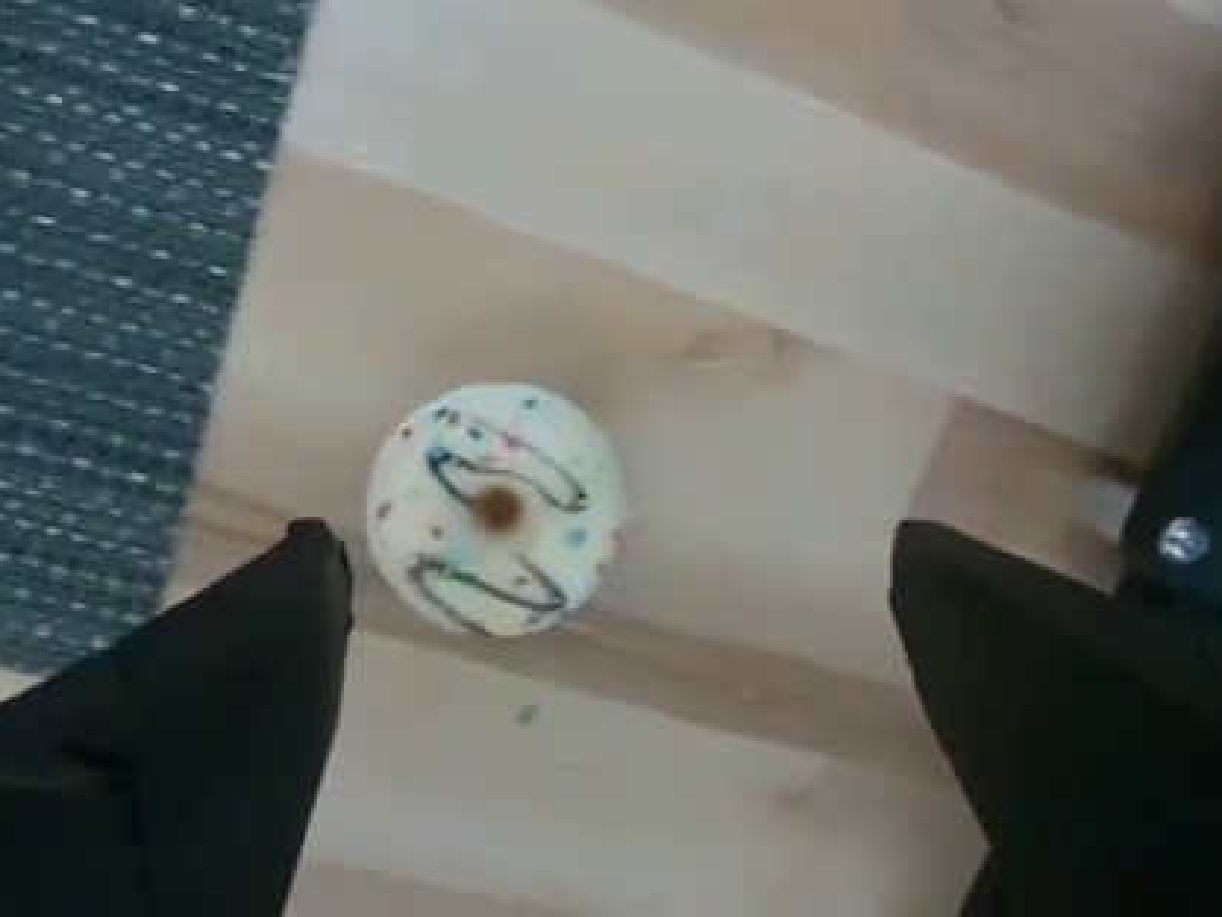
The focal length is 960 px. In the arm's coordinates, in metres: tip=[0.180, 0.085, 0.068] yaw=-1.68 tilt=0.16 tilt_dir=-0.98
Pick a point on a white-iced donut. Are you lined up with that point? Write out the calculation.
White-iced donut: pixel (494, 486)
Going straight down, the gripper lands at: (545, 402)
Error right in the image ≈ -0.009 m
Error up in the image ≈ -0.015 m
Image right, in the arm's axes = (cos(yaw), sin(yaw)) = (cos(-1.68), sin(-1.68)) = (-0.109, -0.994)
Image up, in the arm's axes = (-sin(yaw), cos(yaw)) = (0.994, -0.109)
Move = error right × image right + error up × image up = -0.009 × (-0.109, -0.994) + (-0.015) × (0.994, -0.109) = (-0.014, 0.011) m
New position = tip + move = (0.180, 0.085) + (-0.014, 0.011) = (0.166, 0.096) m
Distance to move = √((-0.014)² + 0.011²) = 0.018 m
Lined up (within 0.02 m)? 0.018 < 0.02, so yes
